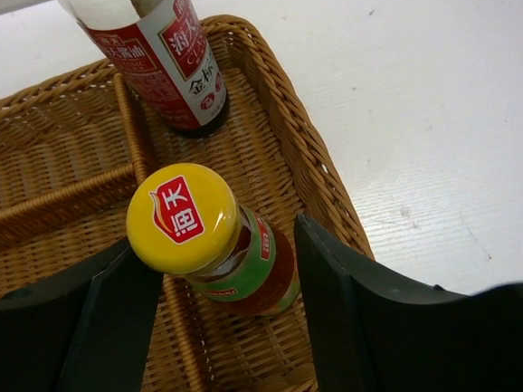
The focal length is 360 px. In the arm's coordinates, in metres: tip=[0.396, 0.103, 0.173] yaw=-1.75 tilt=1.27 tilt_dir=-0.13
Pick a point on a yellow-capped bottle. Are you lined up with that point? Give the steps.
Yellow-capped bottle: pixel (189, 229)
Where the gripper would land if lowered vertically: (230, 224)
Error right in the image ≈ -0.004 m
Error up in the image ≈ -0.014 m
Image right, in the arm's axes = (cos(yaw), sin(yaw)) = (cos(-1.75), sin(-1.75)) = (-0.178, -0.984)
Image up, in the arm's axes = (-sin(yaw), cos(yaw)) = (0.984, -0.178)
Move = error right × image right + error up × image up = -0.004 × (-0.178, -0.984) + (-0.014) × (0.984, -0.178) = (-0.013, 0.006) m
Target = tip + move = (0.396, 0.103) + (-0.013, 0.006) = (0.383, 0.109) m
Distance to move = √((-0.013)² + 0.006²) = 0.014 m
Lined up (within 0.02 m)? 0.014 < 0.02, so yes
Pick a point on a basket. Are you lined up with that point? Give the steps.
Basket: pixel (51, 161)
Where the gripper would land if lowered vertically: (230, 224)
Error right in the image ≈ -0.201 m
Error up in the image ≈ 0.106 m
Image right, in the arm's axes = (cos(yaw), sin(yaw)) = (cos(-1.75), sin(-1.75)) = (-0.178, -0.984)
Image up, in the arm's axes = (-sin(yaw), cos(yaw)) = (0.984, -0.178)
Move = error right × image right + error up × image up = -0.201 × (-0.178, -0.984) + 0.106 × (0.984, -0.178) = (0.140, 0.179) m
Target = tip + move = (0.396, 0.103) + (0.140, 0.179) = (0.536, 0.282) m
Distance to move = √(0.140² + 0.179²) = 0.227 m
Lined up (within 0.02 m)? 0.227 ≥ 0.02, so no
